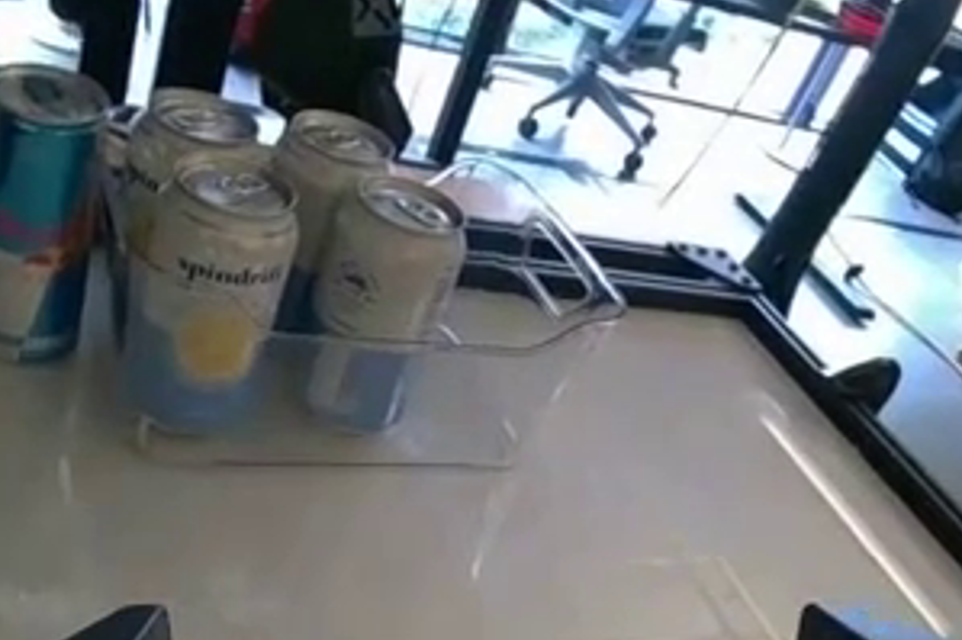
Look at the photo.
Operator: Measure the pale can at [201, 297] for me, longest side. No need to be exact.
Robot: 5 inches
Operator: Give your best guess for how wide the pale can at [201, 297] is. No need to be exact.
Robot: 3 inches
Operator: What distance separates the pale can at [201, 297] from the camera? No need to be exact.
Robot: 18 inches
